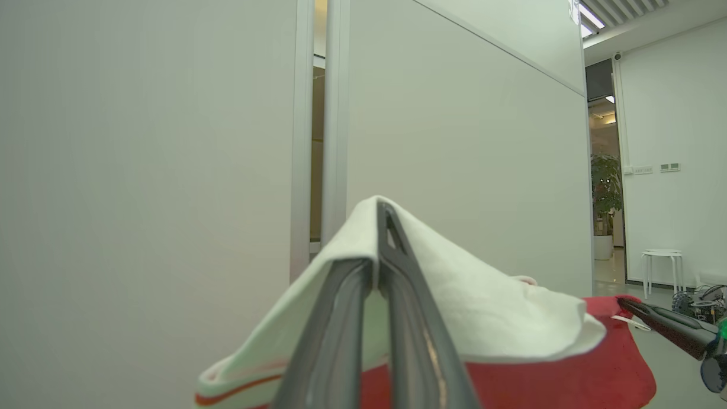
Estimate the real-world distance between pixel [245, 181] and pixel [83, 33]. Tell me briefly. Roughly 25.3 centimetres in a straight line.
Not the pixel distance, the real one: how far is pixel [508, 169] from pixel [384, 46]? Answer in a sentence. It's about 44.0 centimetres.
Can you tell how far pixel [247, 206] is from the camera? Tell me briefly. Approximately 41.7 centimetres.
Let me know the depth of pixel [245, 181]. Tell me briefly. About 41.6 centimetres from the camera.
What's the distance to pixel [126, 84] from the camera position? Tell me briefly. Looks like 34.5 centimetres.
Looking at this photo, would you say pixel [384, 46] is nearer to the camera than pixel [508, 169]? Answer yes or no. Yes
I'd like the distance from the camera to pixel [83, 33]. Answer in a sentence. The camera is 31.7 centimetres from pixel [83, 33].
